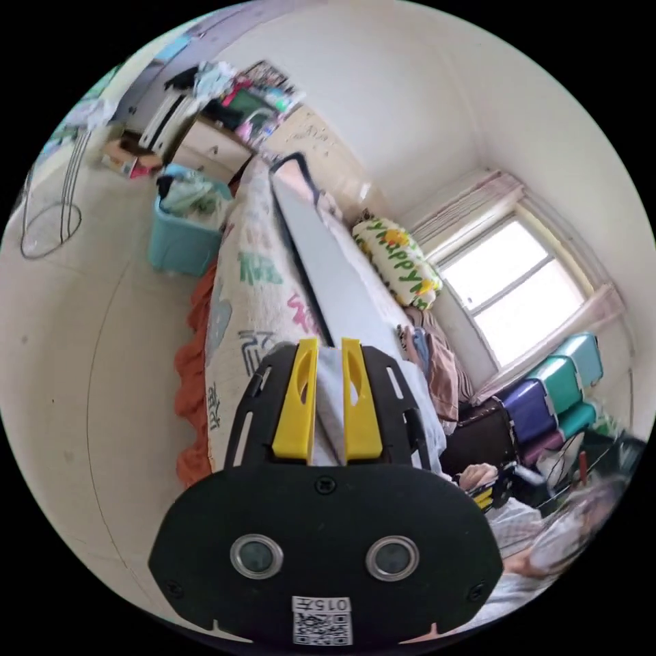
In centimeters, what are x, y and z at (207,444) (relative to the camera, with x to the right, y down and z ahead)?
(-20.5, 18.2, 24.8)

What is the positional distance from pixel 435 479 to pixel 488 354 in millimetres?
2153

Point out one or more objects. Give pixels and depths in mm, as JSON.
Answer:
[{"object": "bed", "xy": [252, 272], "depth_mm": 341}]

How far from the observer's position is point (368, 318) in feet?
2.032

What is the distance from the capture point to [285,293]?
37.0 centimetres

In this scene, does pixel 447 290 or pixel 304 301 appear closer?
pixel 304 301

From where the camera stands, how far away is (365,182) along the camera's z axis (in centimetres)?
178.4

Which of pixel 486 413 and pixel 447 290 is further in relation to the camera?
pixel 447 290

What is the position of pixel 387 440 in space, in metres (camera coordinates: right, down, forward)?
(0.021, 0.039, 0.063)

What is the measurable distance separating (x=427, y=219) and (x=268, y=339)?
2635 millimetres

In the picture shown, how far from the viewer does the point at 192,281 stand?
26.93 inches

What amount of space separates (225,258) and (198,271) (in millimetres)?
475

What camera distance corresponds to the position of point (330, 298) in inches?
18.70

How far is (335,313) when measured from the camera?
44.5 cm

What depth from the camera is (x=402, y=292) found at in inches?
64.05

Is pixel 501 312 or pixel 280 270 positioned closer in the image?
pixel 280 270

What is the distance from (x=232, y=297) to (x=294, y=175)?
130.9 centimetres

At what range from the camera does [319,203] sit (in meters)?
1.411
